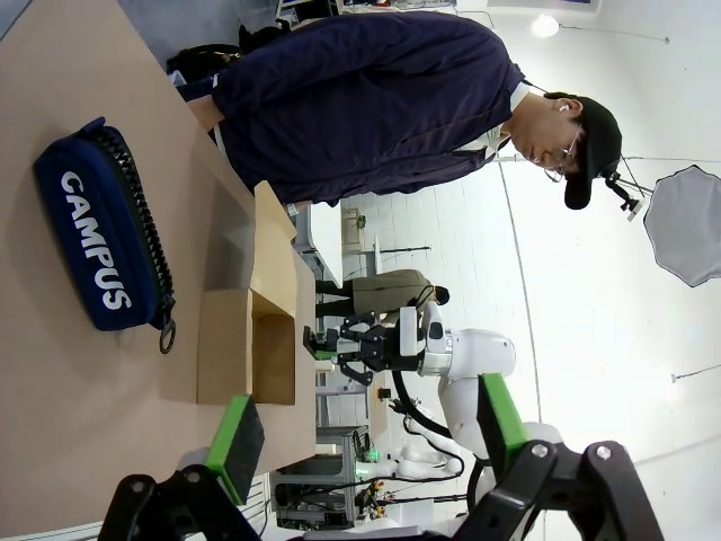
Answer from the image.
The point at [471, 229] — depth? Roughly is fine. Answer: 4.46 m.
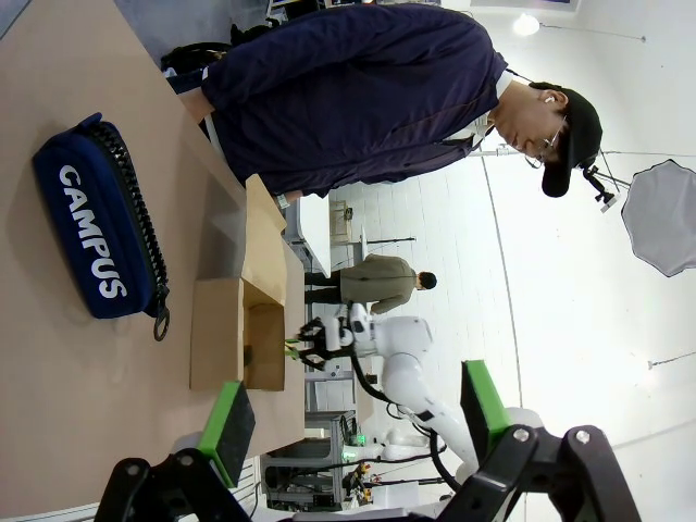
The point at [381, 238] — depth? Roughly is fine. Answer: 4.57 m.
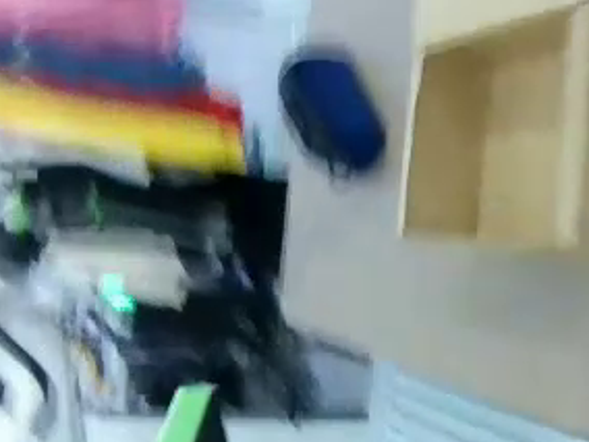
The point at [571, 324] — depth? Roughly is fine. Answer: 0.60 m.
